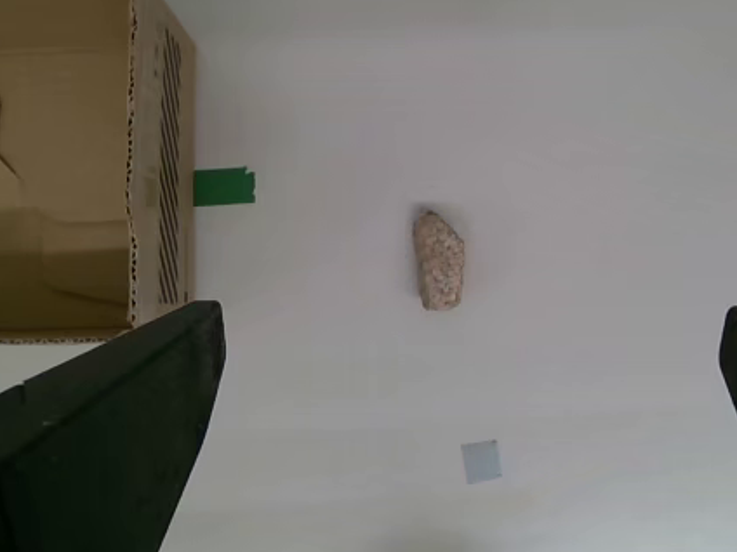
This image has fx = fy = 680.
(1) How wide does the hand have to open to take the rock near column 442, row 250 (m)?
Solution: roughly 0.030 m
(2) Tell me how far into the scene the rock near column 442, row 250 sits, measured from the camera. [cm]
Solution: roughly 44.7 cm
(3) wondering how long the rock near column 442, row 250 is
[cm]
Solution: roughly 6.1 cm
